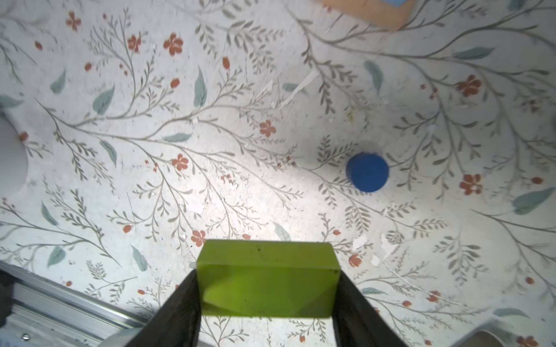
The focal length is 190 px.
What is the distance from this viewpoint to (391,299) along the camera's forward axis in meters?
0.19

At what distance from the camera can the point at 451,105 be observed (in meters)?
0.16

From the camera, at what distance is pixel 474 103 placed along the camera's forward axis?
15.5 cm

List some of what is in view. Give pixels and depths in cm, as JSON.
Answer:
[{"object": "lime bar", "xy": [267, 261], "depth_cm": 8.2}, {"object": "table", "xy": [151, 120], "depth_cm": 18.2}, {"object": "blue cylinder", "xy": [366, 171], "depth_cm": 15.7}]

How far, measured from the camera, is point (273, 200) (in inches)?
7.25

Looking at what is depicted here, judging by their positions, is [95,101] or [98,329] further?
[98,329]

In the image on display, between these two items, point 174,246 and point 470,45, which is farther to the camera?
point 174,246

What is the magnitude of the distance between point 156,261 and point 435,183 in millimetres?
278

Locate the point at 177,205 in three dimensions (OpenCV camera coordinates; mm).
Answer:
(-91, 34, 194)

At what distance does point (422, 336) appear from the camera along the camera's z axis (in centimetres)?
19.4

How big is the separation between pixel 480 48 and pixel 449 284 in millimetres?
191

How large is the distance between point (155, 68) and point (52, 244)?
22.0 cm

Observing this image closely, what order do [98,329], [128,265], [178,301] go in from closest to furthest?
[178,301]
[128,265]
[98,329]

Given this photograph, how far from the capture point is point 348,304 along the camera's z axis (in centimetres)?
7.8

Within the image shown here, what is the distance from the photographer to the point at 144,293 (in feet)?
0.71

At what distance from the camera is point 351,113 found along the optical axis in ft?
0.54

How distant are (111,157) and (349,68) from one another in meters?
0.23

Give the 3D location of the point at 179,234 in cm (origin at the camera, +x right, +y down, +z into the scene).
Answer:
(-9.1, 6.2, 19.9)
